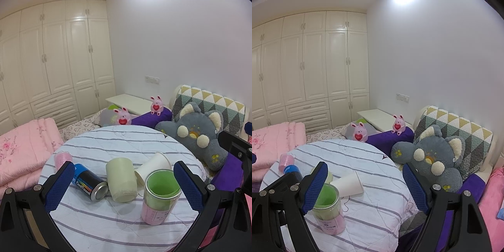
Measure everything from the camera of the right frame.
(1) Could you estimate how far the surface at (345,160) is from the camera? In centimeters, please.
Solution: roughly 46.6 cm
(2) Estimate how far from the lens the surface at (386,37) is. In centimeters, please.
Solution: roughly 143.8 cm
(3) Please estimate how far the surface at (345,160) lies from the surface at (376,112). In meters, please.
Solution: roughly 1.522 m
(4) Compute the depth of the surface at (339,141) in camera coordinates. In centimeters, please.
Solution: roughly 60.6 cm
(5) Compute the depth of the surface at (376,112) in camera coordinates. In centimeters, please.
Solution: roughly 194.1 cm
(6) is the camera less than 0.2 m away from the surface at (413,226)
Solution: no
